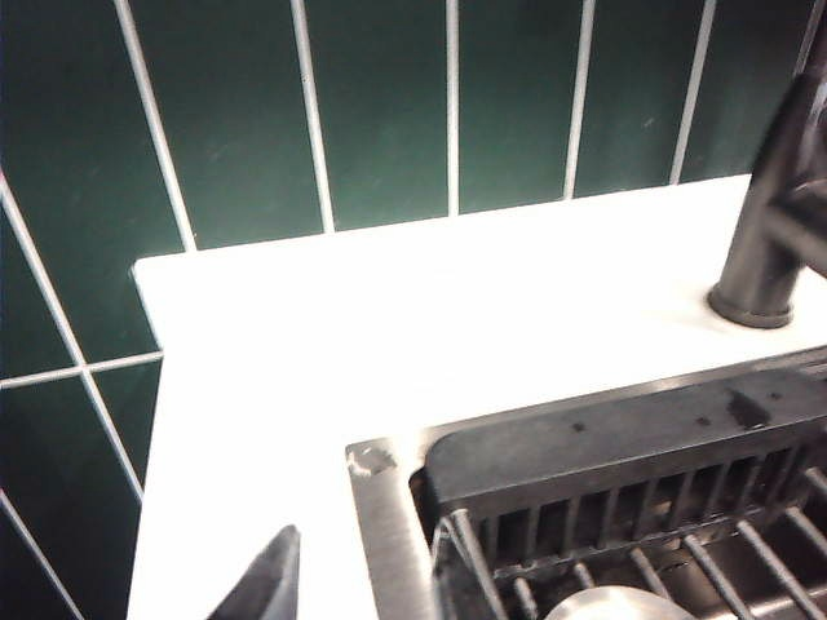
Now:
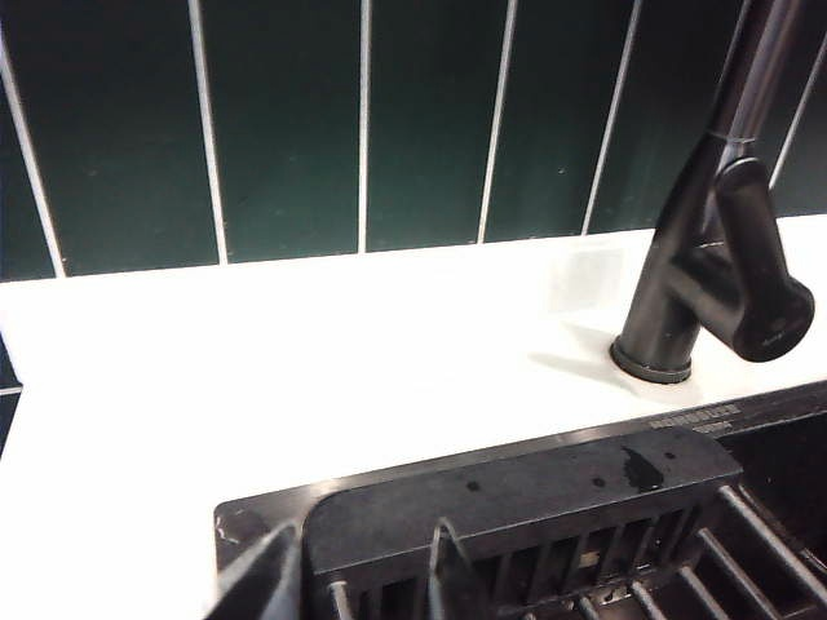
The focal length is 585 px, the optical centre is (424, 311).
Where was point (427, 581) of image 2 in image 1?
[539, 512]
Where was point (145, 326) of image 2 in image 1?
[264, 295]
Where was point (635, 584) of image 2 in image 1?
[741, 523]
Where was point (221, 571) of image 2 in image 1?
[358, 499]
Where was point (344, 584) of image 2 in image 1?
[466, 511]
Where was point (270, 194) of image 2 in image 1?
[370, 166]
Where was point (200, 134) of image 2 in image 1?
[307, 114]
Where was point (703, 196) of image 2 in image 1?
[799, 138]
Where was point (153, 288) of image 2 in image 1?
[270, 260]
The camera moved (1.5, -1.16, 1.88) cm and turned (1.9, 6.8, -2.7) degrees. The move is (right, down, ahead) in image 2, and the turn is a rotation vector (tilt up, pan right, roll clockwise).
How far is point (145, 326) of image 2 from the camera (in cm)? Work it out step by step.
Same point in image 1: (264, 295)
Lens distortion: small
With the camera's turn undone = (264, 295) rotated by (-1.9, -6.8, 2.7) degrees = (187, 305)
Parallax in x = 187 − 145 = 42 px
Pixels from centre = 187 − 424 = -237 px
Depth = (focal length × move right − pixels from centre × move ahead) / parallax = (585 × 1.5 − (-237) × 1.88) / 42 = (877.5 − (-445.56)) / 42 = 1323.06 / 42 = 31.5 cm
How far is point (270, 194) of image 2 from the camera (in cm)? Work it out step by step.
Same point in image 1: (370, 166)
Lens distortion: small
With the camera's turn undone = (370, 166) rotated by (-1.9, -6.8, 2.7) degrees = (306, 180)
Parallax in x = 306 − 270 = 36 px
Pixels from centre = 306 − 424 = -118 px
Depth = (focal length × move right − pixels from centre × move ahead) / parallax = (585 × 1.5 − (-118) × 1.88) / 36 = (877.5 − (-221.84)) / 36 = 1099.34 / 36 = 30.5 cm
